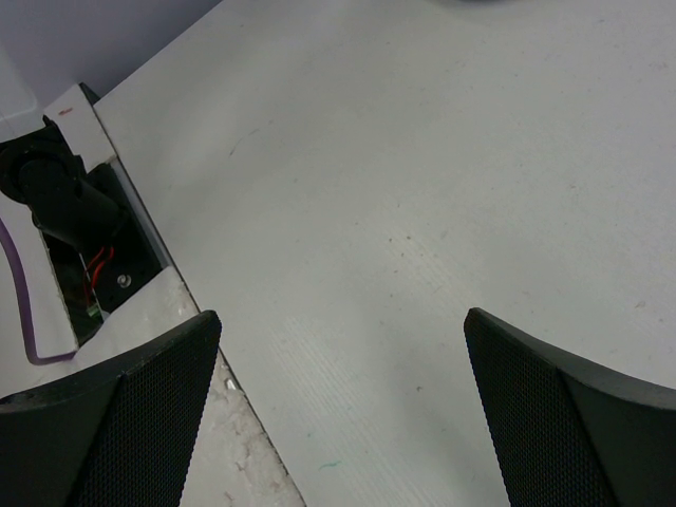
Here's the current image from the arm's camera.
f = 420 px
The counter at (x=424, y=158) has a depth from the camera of 37.6 centimetres.
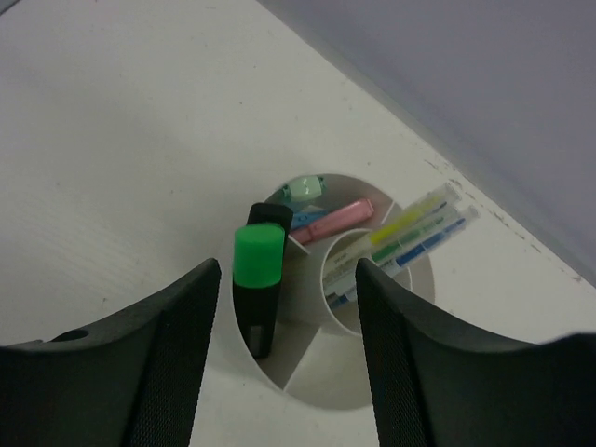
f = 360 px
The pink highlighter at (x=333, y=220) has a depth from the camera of 25.8 centimetres.
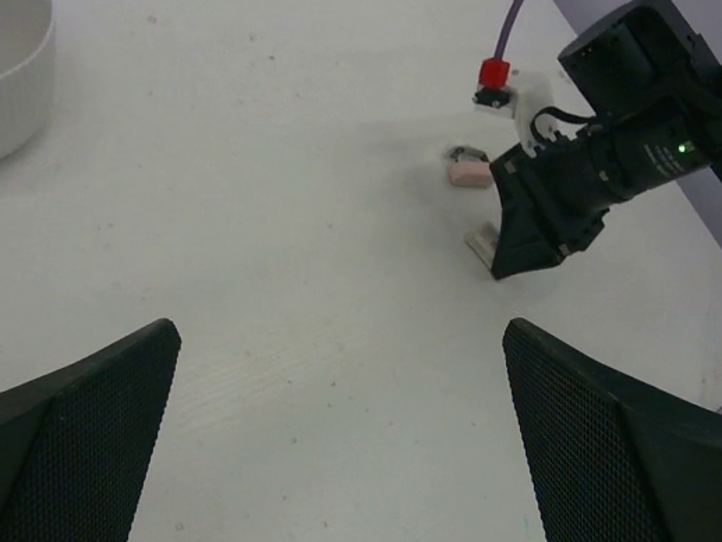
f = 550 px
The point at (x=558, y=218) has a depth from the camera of 43.2 centimetres.
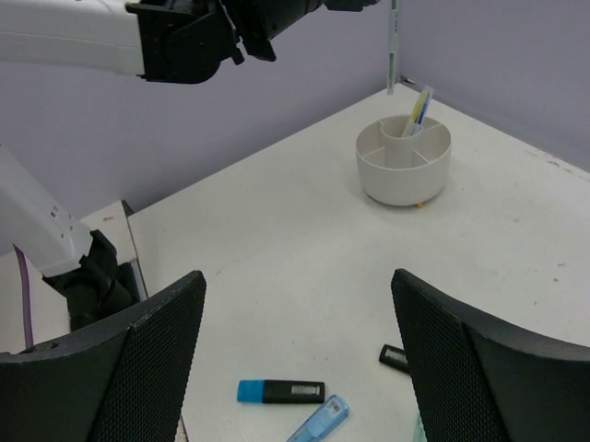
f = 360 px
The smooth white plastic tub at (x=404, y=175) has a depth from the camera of 53.1 centimetres.
